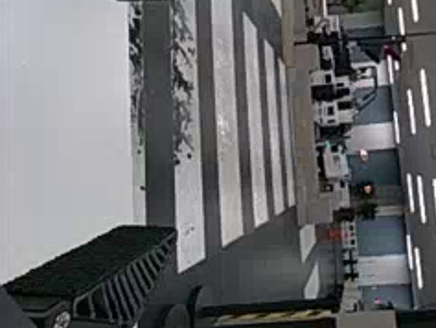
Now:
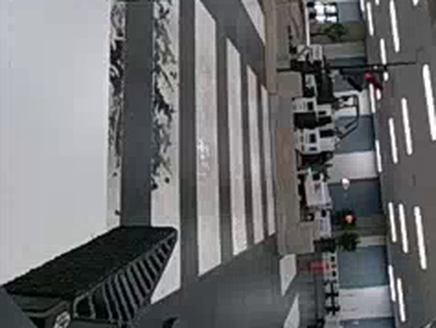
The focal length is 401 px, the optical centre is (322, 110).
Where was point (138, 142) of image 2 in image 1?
[160, 120]
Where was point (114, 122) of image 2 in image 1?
[136, 100]
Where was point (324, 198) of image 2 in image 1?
[343, 169]
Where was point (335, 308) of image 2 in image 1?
[354, 275]
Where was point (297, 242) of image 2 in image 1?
[316, 212]
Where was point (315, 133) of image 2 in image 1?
[333, 106]
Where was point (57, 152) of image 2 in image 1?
[83, 148]
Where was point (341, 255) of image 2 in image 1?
[360, 224]
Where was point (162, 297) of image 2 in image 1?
[189, 266]
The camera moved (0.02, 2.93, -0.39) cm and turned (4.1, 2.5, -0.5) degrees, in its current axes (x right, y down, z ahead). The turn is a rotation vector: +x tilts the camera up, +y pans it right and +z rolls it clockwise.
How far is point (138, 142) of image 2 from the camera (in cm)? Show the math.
Match in image 1: (160, 120)
Lens distortion: small
With the camera's turn undone = (160, 120) rotated by (-4.1, -2.5, 0.5) degrees = (138, 148)
Shift in y = 148 - 142 = 6 px, too small to triangulate
Depth: about 220.4 cm
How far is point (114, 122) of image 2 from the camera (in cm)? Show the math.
Match in image 1: (136, 100)
Lens distortion: small
With the camera's turn undone = (136, 100) rotated by (-4.1, -2.5, 0.5) degrees = (114, 127)
Shift in y = 127 - 122 = 5 px, too small to triangulate
Depth: about 197.7 cm
